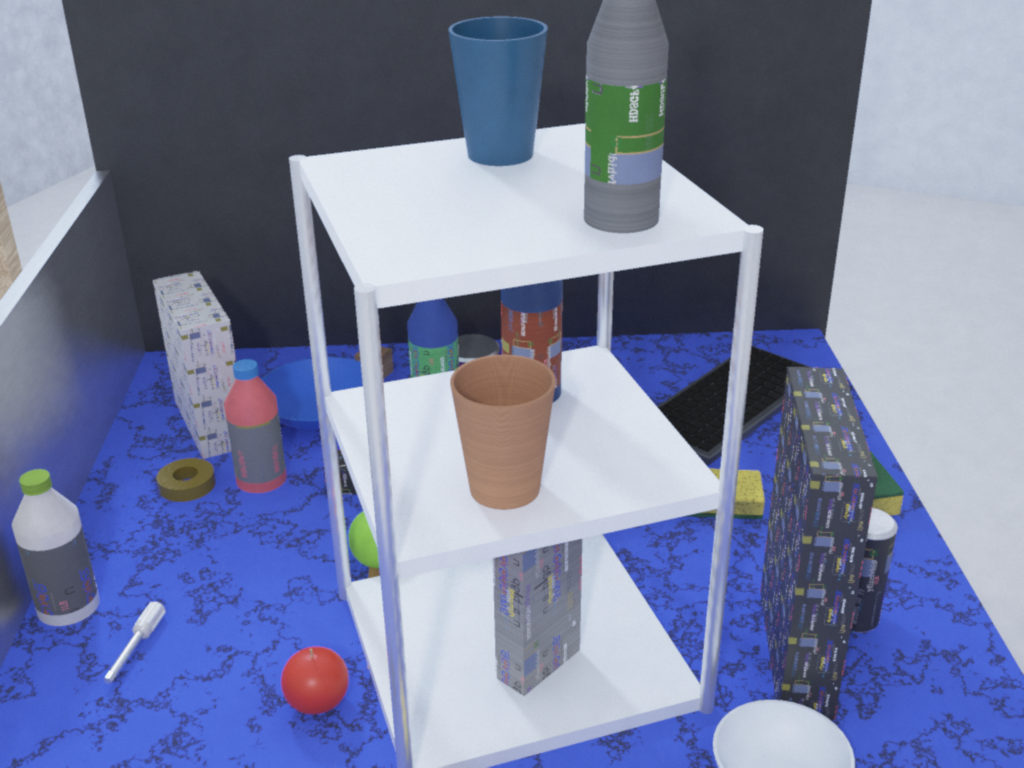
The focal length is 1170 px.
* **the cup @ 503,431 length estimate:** 0.13 m.
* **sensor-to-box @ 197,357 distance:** 1.50 m.
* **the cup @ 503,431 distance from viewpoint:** 0.97 m.
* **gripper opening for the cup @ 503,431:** 0.07 m.
